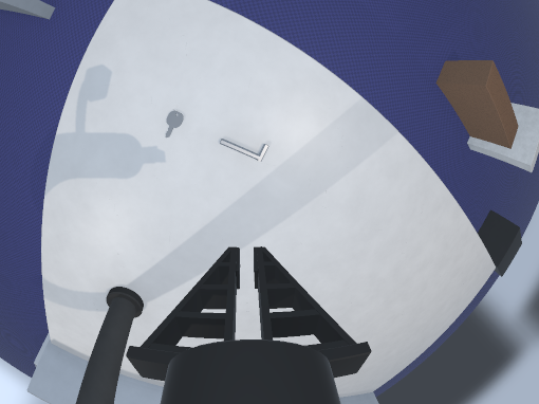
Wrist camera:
Question: Tell me the horizontal and vertical moves to align the end effector with the key @ 173,122.
A) 110 millimeters left, then 73 millimeters down B) 110 millimeters right, then 73 millimeters down C) 110 millimeters right, then 73 millimeters up D) 110 millimeters left, then 73 millimeters up
Answer: D

Question: Tell me how far into the scene the hex key @ 245,150 sits, measured from the camera.
A) 214 millimeters B) 616 millimeters C) 363 millimeters D) 126 millimeters
Answer: C

Question: Which way to the surface at 378,167 from the tool tip, left or right?
A) left B) right
Answer: B

Question: The surface at 186,136 vs. the surface at 109,90 — which is nearer the gripper?
A) the surface at 109,90 B) the surface at 186,136
Answer: B

Question: To point my fingers straight at the hex key @ 245,150, up or down in my image?
A) down B) up
Answer: B

